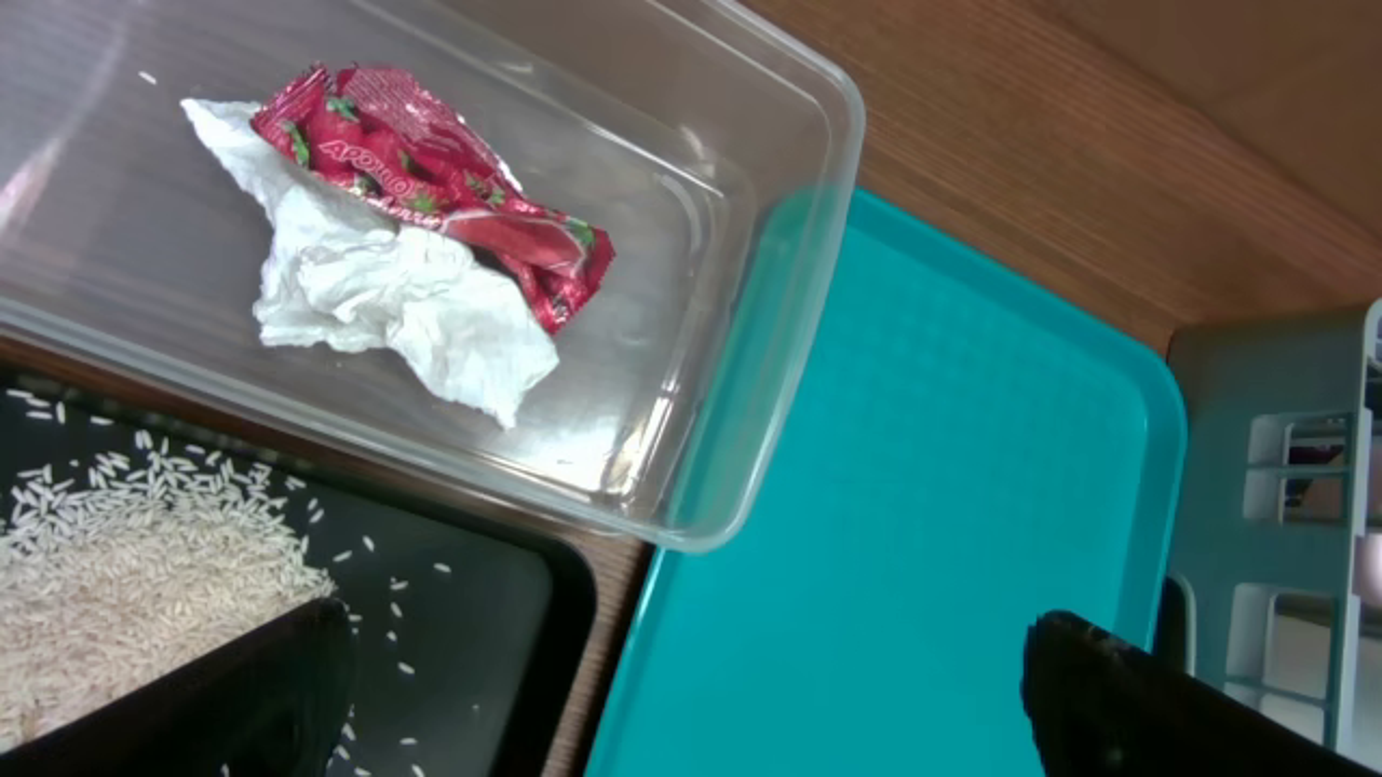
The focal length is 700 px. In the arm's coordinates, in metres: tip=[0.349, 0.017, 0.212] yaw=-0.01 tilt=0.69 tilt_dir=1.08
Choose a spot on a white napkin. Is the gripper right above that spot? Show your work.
White napkin: pixel (376, 283)
Going straight down, the gripper lands at: (503, 538)
Offset right in the picture ≈ -0.054 m
Offset up in the picture ≈ 0.094 m
Picture right, in the arm's axes = (cos(yaw), sin(yaw)) = (cos(-0.01), sin(-0.01)) = (1.000, -0.010)
Picture up, in the arm's axes = (-sin(yaw), cos(yaw)) = (0.010, 1.000)
Move = offset right · picture right + offset up · picture up = -0.054 · (1.000, -0.010) + 0.094 · (0.010, 1.000) = (-0.053, 0.095) m
New position = tip + move = (0.349, 0.017) + (-0.053, 0.095) = (0.296, 0.112) m
Length of the move = √((-0.053)² + 0.095²) = 0.109 m
Lined up (within 0.02 m)? 0.109 ≥ 0.02, so no
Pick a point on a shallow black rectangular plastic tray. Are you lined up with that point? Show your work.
Shallow black rectangular plastic tray: pixel (491, 629)
Going straight down, the gripper lands at: (503, 538)
Offset right in the picture ≈ -0.003 m
Offset up in the picture ≈ -0.037 m
Picture right, in the arm's axes = (cos(yaw), sin(yaw)) = (cos(-0.01), sin(-0.01)) = (1.000, -0.010)
Picture up, in the arm's axes = (-sin(yaw), cos(yaw)) = (0.010, 1.000)
Move = offset right · picture right + offset up · picture up = -0.003 · (1.000, -0.010) + (-0.037) · (0.010, 1.000) = (-0.003, -0.037) m
New position = tip + move = (0.349, 0.017) + (-0.003, -0.037) = (0.346, -0.020) m
Length of the move = √((-0.003)² + (-0.037)²) = 0.037 m
Lined up (within 0.02 m)? 0.037 ≥ 0.02, so no
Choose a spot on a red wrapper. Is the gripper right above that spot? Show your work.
Red wrapper: pixel (357, 126)
Going straight down, the gripper lands at: (503, 538)
Offset right in the picture ≈ -0.064 m
Offset up in the picture ≈ 0.149 m
Picture right, in the arm's axes = (cos(yaw), sin(yaw)) = (cos(-0.01), sin(-0.01)) = (1.000, -0.010)
Picture up, in the arm's axes = (-sin(yaw), cos(yaw)) = (0.010, 1.000)
Move = offset right · picture right + offset up · picture up = -0.064 · (1.000, -0.010) + 0.149 · (0.010, 1.000) = (-0.063, 0.150) m
New position = tip + move = (0.349, 0.017) + (-0.063, 0.150) = (0.286, 0.167) m
Length of the move = √((-0.063)² + 0.150²) = 0.163 m
Lined up (within 0.02 m)? 0.163 ≥ 0.02, so no
